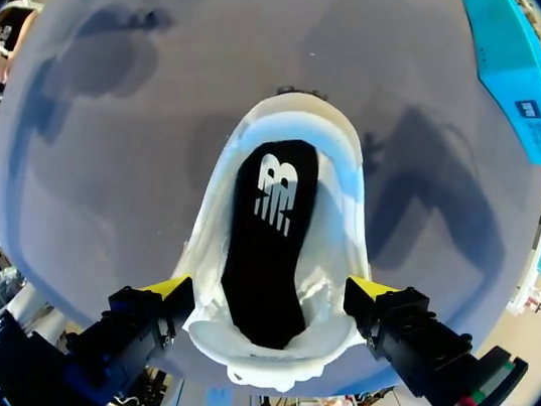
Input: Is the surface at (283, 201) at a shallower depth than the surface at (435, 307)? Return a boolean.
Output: true
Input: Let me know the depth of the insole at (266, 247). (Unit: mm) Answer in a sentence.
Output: The insole at (266, 247) is at a depth of 158 mm.
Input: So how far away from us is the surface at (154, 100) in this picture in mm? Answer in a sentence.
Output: The distance from the camera to the surface at (154, 100) is 170 mm.
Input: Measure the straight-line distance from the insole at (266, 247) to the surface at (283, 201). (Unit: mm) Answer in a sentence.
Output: As the crow flies, the insole at (266, 247) to the surface at (283, 201) is 37 mm.
